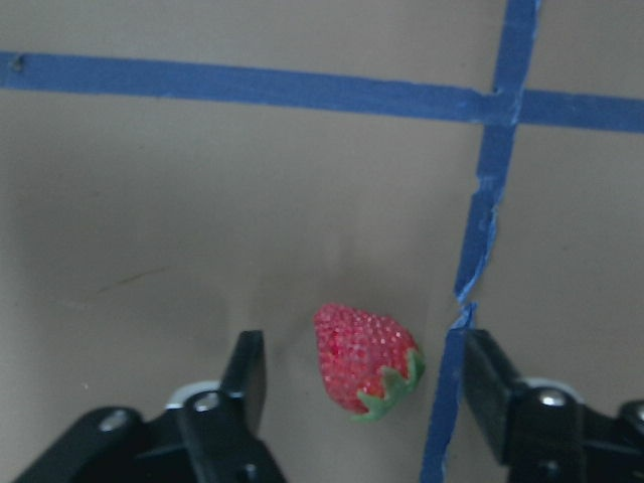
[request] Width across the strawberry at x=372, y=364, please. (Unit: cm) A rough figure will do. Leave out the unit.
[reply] 4
